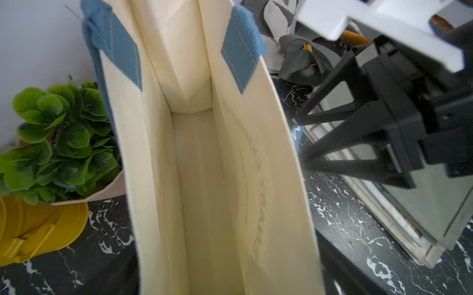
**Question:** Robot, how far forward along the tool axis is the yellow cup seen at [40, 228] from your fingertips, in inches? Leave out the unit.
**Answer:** 3

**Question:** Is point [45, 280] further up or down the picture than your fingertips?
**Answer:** Down

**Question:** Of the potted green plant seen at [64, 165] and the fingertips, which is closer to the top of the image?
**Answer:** The potted green plant seen at [64, 165]

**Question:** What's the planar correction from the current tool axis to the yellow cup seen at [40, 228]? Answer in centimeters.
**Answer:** left 23; down 9

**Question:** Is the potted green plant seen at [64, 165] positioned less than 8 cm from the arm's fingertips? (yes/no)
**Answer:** No

